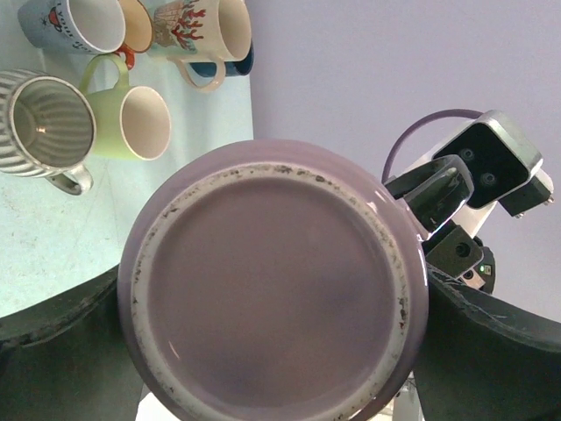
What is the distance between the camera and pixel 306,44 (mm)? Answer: around 817 mm
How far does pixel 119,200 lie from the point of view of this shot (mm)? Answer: around 526 mm
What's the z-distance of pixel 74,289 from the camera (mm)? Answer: around 97 mm
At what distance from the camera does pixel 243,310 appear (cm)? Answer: around 9.9 cm
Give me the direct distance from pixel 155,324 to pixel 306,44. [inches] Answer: around 32.4 in
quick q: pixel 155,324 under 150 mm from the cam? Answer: yep
